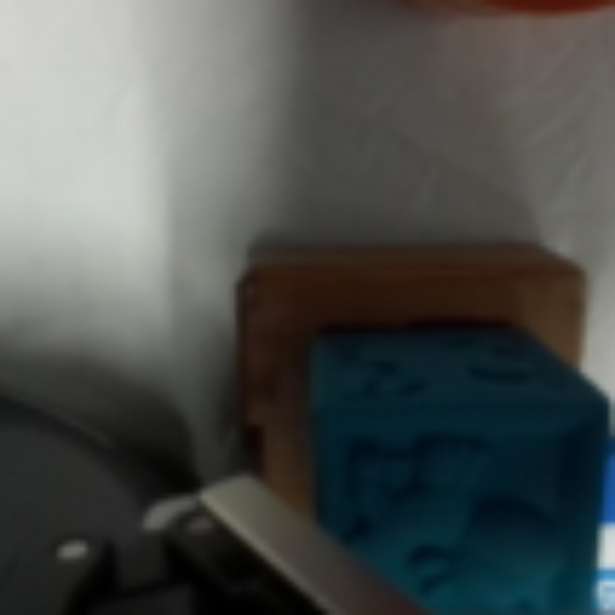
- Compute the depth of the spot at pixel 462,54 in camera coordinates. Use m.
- 0.196 metres
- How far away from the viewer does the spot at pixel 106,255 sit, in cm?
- 20.9 centimetres
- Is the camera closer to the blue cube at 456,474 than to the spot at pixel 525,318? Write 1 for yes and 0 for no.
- 1
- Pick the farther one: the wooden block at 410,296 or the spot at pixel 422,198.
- The spot at pixel 422,198
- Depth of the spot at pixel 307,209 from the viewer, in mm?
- 205 millimetres
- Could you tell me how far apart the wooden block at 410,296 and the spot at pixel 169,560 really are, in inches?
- 3.7 inches
